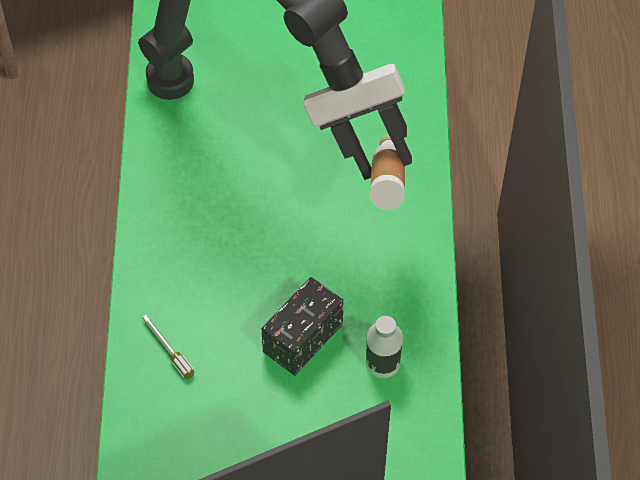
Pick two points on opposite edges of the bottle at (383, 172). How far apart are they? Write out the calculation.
Physical size ≈ 4.8 cm
Edges: (371, 172), (404, 172)
Apparent size = 404 − 371 = 33 px
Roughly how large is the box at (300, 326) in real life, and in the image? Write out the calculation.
Physical size ≈ 14.1 cm
Edges: (271, 358), (333, 292)
Apparent size = √((333 − 271)² + (358 − 292)²) = 91 px
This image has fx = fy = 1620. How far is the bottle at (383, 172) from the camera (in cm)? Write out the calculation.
Distance from the camera = focal length × physical size ÷ apparent size = 1620 × 4.8 ÷ 33 = 235.6 cm
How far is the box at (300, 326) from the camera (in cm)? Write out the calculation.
Distance from the camera = focal length × physical size ÷ apparent size = 1620 × 14.1 ÷ 91 = 251.0 cm
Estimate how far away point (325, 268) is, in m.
2.588
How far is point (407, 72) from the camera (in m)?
2.792
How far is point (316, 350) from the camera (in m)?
2.502
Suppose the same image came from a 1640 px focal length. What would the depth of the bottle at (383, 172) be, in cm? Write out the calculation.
Distance from the camera = focal length × physical size ÷ apparent size = 1640 × 4.8 ÷ 33 = 238.5 cm
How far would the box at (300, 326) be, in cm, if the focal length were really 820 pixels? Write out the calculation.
Distance from the camera = focal length × physical size ÷ apparent size = 820 × 14.1 ÷ 91 = 127.1 cm
